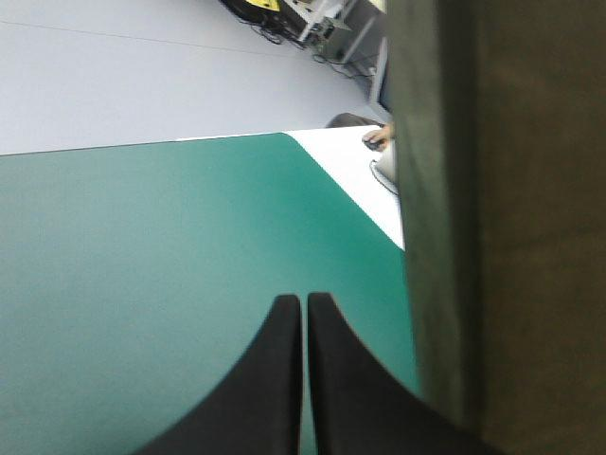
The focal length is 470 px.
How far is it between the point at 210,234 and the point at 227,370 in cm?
19.5

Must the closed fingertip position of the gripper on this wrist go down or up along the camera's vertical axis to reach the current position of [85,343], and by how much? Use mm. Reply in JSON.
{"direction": "down", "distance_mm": 96}

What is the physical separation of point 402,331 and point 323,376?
0.65 metres

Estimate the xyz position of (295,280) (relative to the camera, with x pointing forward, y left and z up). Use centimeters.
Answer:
(65.2, 0.5, -10.6)

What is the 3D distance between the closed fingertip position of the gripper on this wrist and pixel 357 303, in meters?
0.58

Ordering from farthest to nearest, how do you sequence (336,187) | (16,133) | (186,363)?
(16,133), (336,187), (186,363)

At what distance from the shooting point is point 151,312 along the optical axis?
491mm

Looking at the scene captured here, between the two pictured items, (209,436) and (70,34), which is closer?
(209,436)

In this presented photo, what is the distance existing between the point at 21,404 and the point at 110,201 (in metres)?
0.26

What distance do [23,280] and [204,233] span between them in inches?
8.78

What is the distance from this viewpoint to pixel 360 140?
3.815 ft

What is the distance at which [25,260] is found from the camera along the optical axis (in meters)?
0.46

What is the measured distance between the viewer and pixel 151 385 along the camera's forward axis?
43.5 centimetres

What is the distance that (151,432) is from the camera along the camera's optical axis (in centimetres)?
40.5

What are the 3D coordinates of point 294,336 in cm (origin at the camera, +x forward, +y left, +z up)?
(9.5, 0.1, -2.7)

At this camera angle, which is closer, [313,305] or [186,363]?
[313,305]

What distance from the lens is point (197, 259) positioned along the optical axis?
58.1 cm

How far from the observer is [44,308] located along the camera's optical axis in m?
0.43

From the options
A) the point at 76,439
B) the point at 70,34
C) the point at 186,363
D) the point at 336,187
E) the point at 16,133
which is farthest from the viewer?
the point at 70,34

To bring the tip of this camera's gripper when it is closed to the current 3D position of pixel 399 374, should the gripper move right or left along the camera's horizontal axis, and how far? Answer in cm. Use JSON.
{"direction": "right", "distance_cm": 13.1}

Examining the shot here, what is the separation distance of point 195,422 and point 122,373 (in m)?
0.41

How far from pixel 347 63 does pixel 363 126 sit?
11.195 ft

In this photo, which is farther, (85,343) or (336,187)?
(336,187)

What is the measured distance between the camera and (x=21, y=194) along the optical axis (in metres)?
0.51

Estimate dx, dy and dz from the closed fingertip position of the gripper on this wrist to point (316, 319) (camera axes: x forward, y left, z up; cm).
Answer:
(-2.0, -0.2, 0.7)

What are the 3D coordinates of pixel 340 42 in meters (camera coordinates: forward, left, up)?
(4.325, -0.374, 1.492)

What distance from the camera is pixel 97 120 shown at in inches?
80.40
